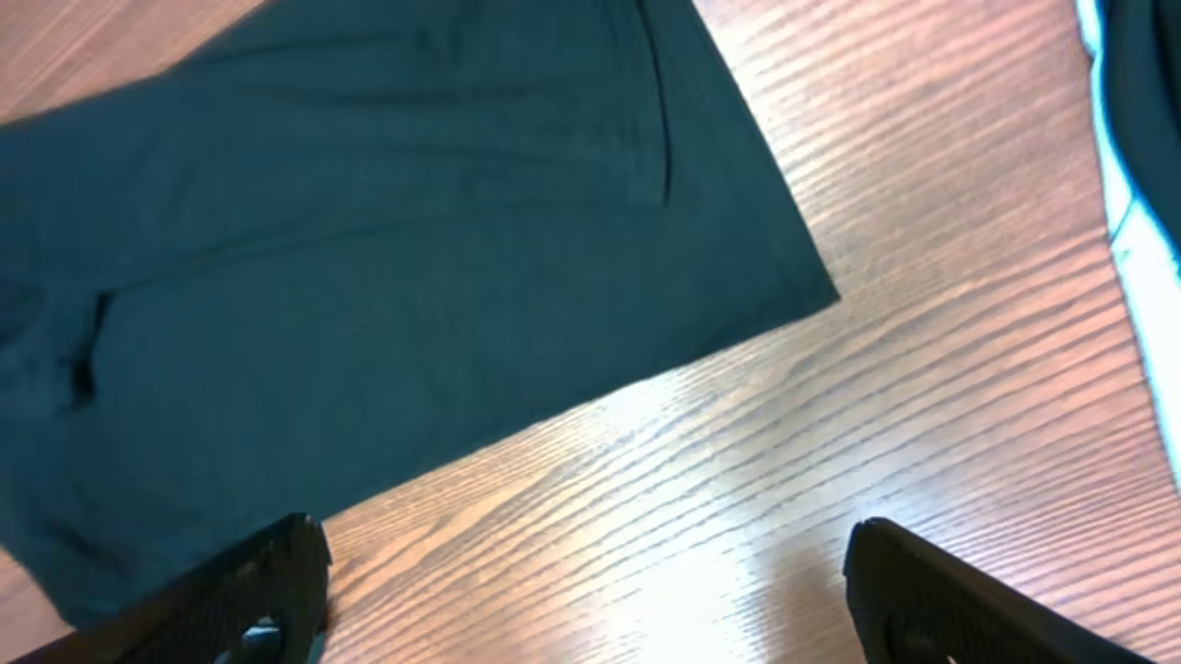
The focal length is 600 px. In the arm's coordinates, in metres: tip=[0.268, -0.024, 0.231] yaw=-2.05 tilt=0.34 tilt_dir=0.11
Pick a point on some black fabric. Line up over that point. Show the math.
Black fabric: pixel (429, 214)
Where the gripper would land: (673, 332)
Error right in the image ≈ -0.143 m
Error up in the image ≈ 0.063 m
Image right, in the arm's axes = (cos(yaw), sin(yaw)) = (cos(-2.05), sin(-2.05)) = (-0.461, -0.887)
Image up, in the arm's axes = (-sin(yaw), cos(yaw)) = (0.887, -0.461)
Move = error right · image right + error up · image up = -0.143 · (-0.461, -0.887) + 0.063 · (0.887, -0.461) = (0.122, 0.098) m
Target = tip + move = (0.268, -0.024) + (0.122, 0.098) = (0.390, 0.074) m
Length of the move = √(0.122² + 0.098²) = 0.156 m
Lined up before the move (within 0.02 m)? 0.156 ≥ 0.02, so no
